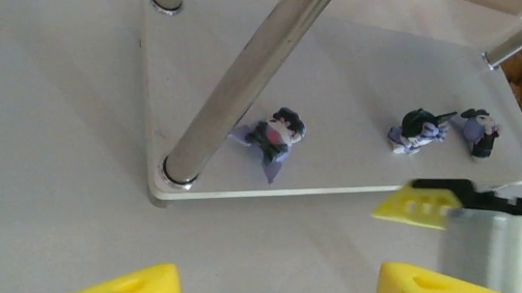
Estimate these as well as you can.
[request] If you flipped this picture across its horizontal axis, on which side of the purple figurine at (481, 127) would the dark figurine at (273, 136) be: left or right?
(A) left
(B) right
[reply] A
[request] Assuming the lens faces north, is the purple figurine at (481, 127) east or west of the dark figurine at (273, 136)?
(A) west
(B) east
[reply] B
